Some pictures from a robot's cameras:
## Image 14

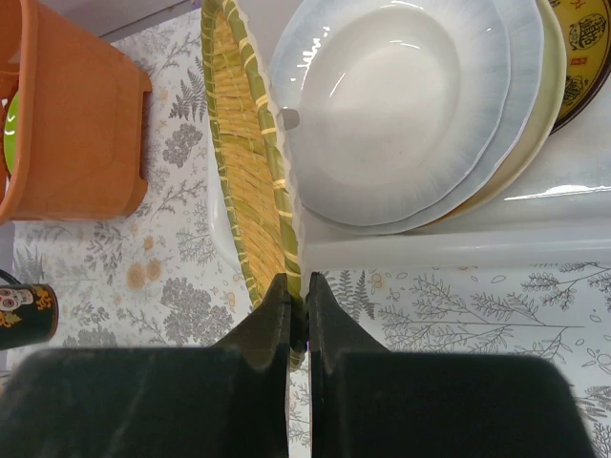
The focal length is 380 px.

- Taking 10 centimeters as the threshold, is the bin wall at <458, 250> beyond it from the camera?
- Yes.
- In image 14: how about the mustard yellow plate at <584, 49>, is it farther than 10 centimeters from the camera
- Yes.
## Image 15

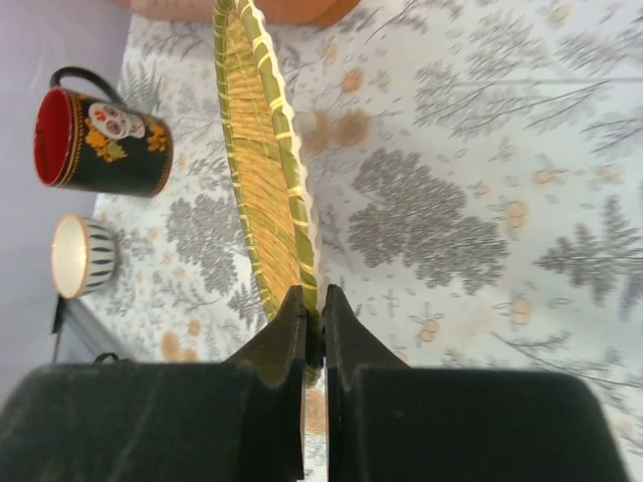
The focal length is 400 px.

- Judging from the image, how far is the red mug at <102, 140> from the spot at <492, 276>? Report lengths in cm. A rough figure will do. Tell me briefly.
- Close to 39 centimeters.
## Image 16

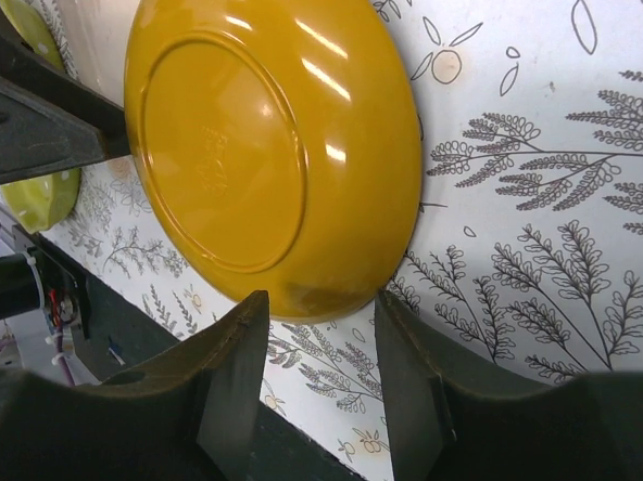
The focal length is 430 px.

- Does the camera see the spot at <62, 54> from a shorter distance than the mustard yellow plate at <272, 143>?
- No.
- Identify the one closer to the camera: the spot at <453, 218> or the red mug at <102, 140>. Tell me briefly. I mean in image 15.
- Going with the spot at <453, 218>.
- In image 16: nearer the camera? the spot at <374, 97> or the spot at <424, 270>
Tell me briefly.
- The spot at <374, 97> is closer.
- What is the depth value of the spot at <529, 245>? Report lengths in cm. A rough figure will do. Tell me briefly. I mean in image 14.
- It's about 19 centimeters away.
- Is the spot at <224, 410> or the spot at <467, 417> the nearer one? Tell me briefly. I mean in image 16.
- The spot at <467, 417> is nearer.
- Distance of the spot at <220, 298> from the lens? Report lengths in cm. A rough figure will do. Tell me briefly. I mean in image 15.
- Maybe 41 centimeters.
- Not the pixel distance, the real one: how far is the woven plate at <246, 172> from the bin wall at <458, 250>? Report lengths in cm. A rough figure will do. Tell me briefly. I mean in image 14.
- It comes to 12 centimeters.
